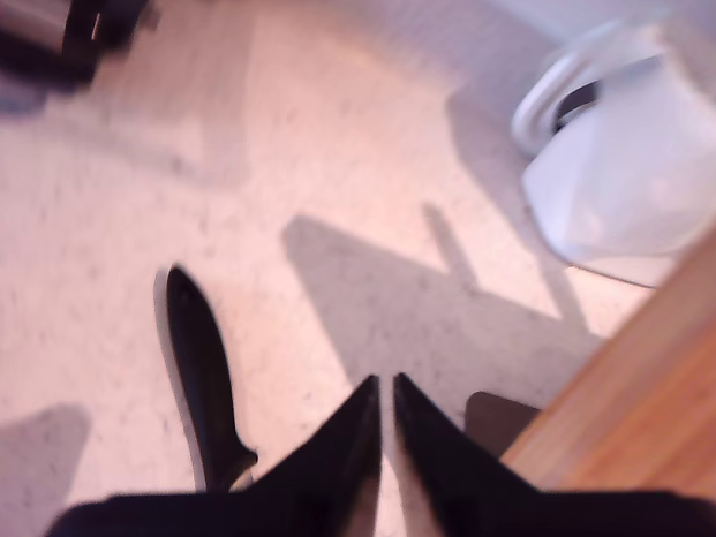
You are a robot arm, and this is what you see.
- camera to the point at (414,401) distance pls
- Approximately 4.4 in
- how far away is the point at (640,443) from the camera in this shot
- Approximately 8.5 in
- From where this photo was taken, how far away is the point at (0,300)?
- Approximately 9.6 in
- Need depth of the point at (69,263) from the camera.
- Approximately 10.7 in
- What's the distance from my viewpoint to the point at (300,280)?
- Approximately 13.2 in
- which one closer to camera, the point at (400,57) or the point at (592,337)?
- The point at (592,337)
